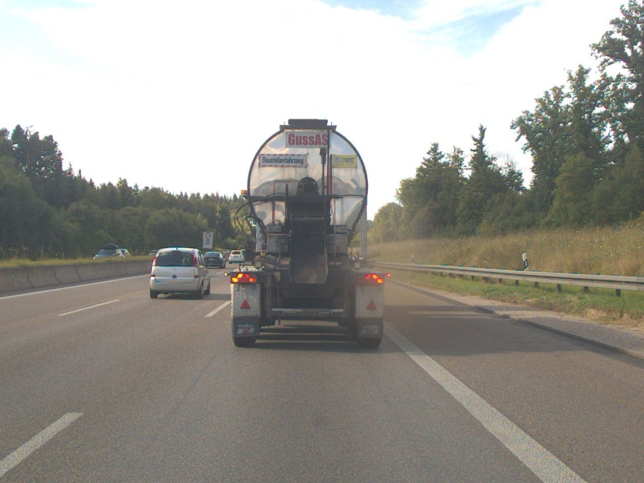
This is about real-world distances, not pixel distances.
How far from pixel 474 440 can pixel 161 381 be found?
416cm

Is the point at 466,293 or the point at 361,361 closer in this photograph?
the point at 361,361

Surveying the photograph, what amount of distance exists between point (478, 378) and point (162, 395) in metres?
3.88

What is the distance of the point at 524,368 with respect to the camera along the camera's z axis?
35.6 feet

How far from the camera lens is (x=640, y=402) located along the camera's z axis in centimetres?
848

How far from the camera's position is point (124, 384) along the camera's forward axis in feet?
30.3

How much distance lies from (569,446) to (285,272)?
21.8ft

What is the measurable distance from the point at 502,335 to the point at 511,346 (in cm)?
164

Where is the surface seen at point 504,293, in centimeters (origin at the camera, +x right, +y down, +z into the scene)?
(600, 162, 2688)

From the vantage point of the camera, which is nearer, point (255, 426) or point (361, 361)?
point (255, 426)

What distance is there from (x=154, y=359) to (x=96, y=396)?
2.93m

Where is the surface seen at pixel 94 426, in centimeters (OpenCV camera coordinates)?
(-197, 153, 698)

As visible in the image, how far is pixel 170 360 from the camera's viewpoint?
36.8ft

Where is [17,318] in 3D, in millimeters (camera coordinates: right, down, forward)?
(-6819, 1627, 18027)

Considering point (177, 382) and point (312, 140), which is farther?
point (312, 140)

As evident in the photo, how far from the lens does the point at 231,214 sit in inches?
501

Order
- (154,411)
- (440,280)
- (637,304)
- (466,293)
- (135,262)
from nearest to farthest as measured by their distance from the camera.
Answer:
1. (154,411)
2. (637,304)
3. (466,293)
4. (440,280)
5. (135,262)

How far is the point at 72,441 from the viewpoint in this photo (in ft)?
21.2

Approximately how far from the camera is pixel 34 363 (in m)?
10.9

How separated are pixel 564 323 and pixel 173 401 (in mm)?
11321

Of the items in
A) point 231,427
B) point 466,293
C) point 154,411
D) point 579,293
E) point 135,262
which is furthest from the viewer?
point 135,262

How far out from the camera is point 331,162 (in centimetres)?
1324

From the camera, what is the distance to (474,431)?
6.92 metres
